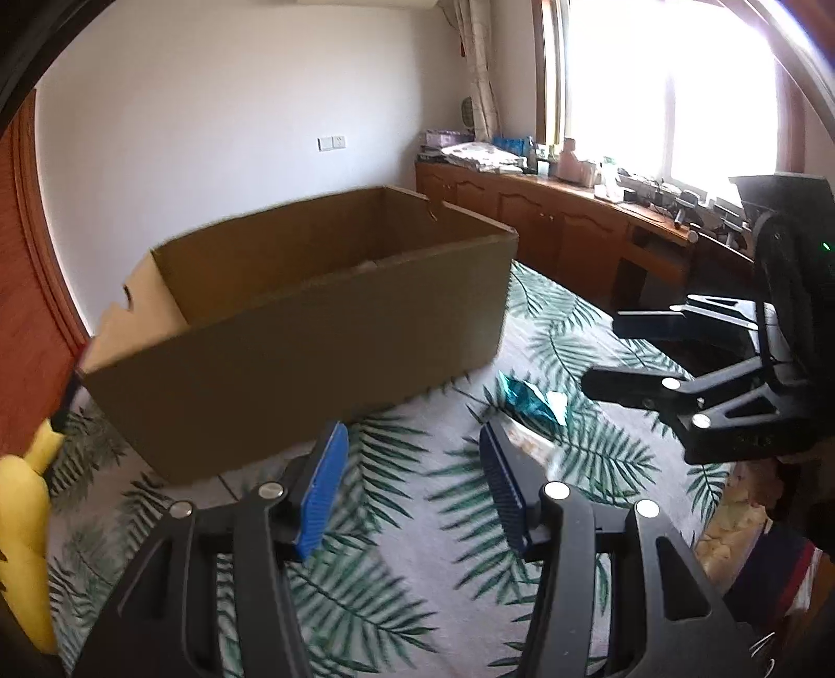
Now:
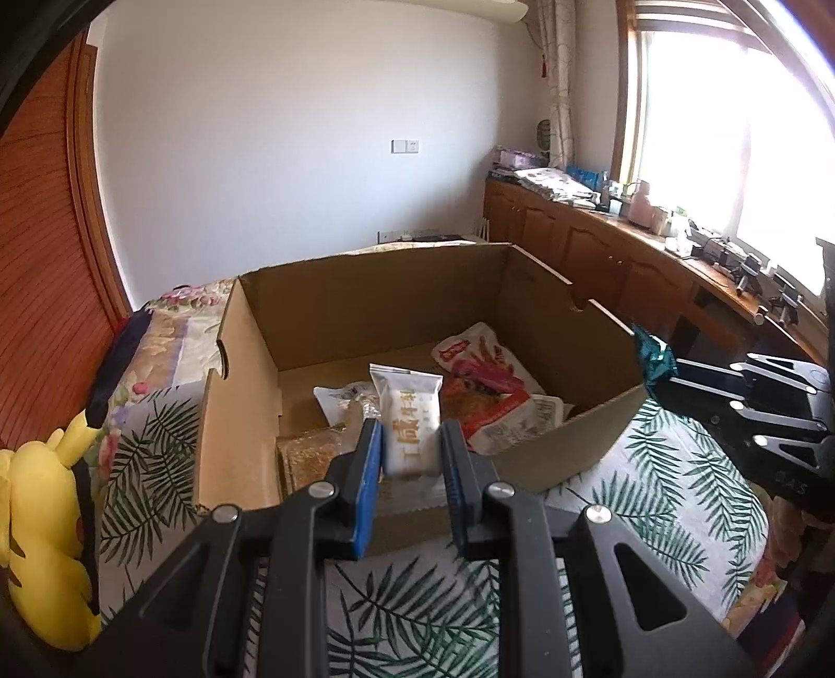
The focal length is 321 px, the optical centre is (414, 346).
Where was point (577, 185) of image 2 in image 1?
[503, 153]
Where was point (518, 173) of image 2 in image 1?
[444, 151]
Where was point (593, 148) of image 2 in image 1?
[517, 117]
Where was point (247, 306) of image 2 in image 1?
[157, 272]
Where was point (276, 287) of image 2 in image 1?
[182, 254]
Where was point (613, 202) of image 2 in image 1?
[541, 164]
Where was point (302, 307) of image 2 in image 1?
[204, 269]
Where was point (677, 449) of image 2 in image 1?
[594, 347]
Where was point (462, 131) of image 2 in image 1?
[386, 120]
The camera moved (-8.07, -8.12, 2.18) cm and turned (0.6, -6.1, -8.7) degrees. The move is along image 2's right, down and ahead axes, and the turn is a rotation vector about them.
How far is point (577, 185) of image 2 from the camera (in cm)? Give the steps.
In image 1: (503, 153)
Lens distortion: too large to triangulate
Depth ≈ 146.9 cm
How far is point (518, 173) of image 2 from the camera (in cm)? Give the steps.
In image 1: (444, 151)
Lens distortion: too large to triangulate
Depth ≈ 158.2 cm
